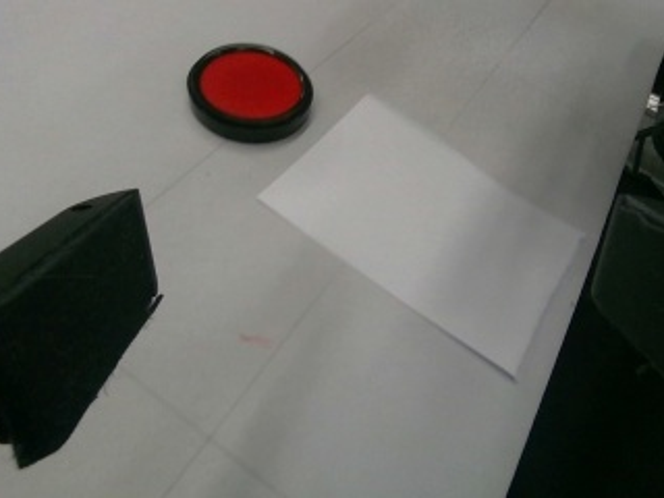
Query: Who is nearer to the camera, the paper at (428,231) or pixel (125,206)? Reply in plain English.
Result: It looks like pixel (125,206) is nearer.
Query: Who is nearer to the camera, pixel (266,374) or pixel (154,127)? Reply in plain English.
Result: It looks like pixel (266,374) is nearer.
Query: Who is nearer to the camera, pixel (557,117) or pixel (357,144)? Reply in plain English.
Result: It looks like pixel (357,144) is nearer.
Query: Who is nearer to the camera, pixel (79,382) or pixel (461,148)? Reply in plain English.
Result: It looks like pixel (79,382) is nearer.
